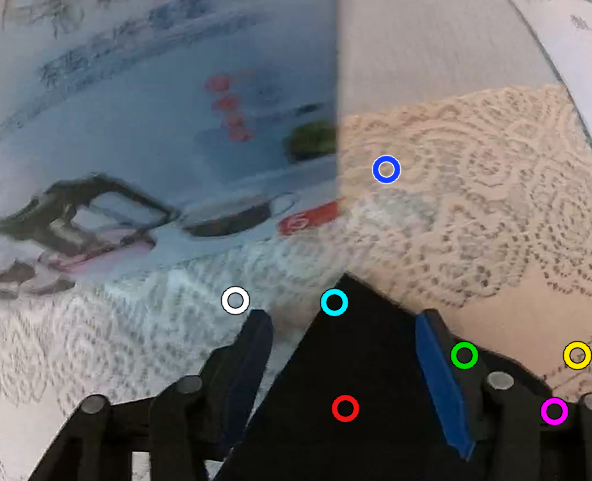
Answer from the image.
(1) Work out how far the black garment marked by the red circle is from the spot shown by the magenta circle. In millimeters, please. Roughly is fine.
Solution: 79 mm
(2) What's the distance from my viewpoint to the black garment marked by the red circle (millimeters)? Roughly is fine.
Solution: 118 mm
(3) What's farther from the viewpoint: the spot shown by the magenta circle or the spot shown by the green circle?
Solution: the spot shown by the green circle
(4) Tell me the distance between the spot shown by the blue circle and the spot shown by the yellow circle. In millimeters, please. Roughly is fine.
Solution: 131 mm
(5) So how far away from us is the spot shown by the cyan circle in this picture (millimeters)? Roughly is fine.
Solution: 133 mm
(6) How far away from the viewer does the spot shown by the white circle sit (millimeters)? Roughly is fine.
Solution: 138 mm
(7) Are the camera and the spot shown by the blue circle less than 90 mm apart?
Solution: no
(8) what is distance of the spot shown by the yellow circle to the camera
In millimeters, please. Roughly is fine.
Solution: 113 mm
